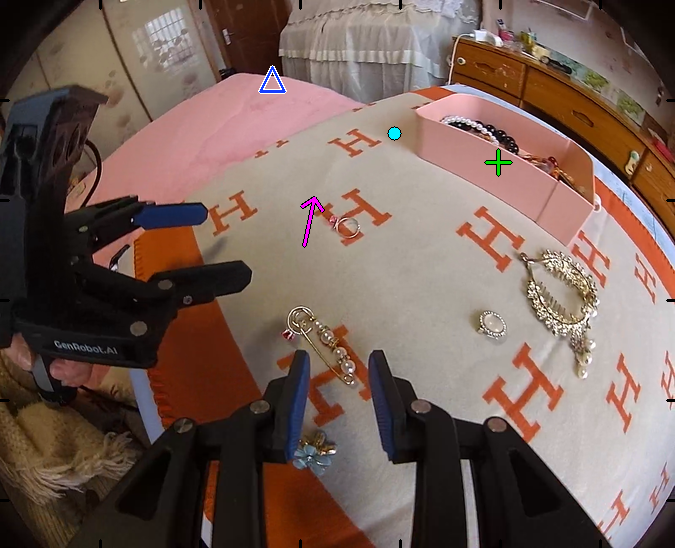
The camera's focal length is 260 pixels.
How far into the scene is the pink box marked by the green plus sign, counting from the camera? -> The depth is 0.158 m.
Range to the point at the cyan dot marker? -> The point at the cyan dot marker sits about 0.248 m away.
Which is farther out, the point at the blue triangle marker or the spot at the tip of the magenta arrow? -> The point at the blue triangle marker sits farther back.
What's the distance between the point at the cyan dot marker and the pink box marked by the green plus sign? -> Best guess: 0.133 m.
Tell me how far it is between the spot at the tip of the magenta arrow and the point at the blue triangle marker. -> They're about 1.138 m apart.
